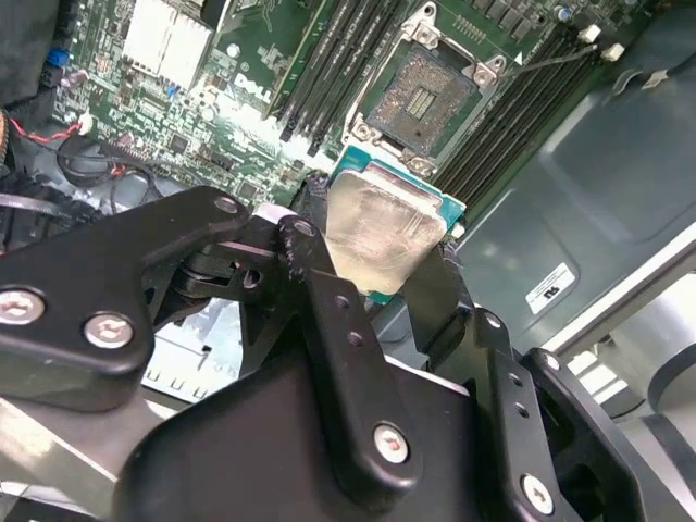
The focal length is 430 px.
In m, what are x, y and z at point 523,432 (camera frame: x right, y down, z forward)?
(0.033, 0.032, 0.078)

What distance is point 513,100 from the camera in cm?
28.6

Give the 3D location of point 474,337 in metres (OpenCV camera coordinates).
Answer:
(0.033, 0.020, 0.110)

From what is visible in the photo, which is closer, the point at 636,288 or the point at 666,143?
the point at 636,288

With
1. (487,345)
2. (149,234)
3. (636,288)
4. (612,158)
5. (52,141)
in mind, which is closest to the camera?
(149,234)

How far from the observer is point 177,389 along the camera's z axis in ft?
1.106

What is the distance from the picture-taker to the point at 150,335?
0.064 metres

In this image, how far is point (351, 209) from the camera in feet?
0.465

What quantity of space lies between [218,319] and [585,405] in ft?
0.796

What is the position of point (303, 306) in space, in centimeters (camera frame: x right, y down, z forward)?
(-0.8, 0.9, 8.6)

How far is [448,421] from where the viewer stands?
8.2cm

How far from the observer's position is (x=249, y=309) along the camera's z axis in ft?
0.363

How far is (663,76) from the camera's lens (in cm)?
23.4

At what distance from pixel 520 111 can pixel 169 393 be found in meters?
0.333

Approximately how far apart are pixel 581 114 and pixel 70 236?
1.019 feet

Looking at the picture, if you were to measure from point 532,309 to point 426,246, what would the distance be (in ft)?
0.413

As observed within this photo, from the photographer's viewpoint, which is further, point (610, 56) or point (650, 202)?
point (610, 56)

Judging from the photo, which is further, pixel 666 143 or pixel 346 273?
pixel 666 143

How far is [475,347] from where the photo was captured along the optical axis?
0.106 m

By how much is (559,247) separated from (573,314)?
5.4 centimetres

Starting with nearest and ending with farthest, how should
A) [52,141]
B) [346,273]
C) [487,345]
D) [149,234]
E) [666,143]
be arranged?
[149,234]
[487,345]
[346,273]
[666,143]
[52,141]

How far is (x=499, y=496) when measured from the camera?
0.065m

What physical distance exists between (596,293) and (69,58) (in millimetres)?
342
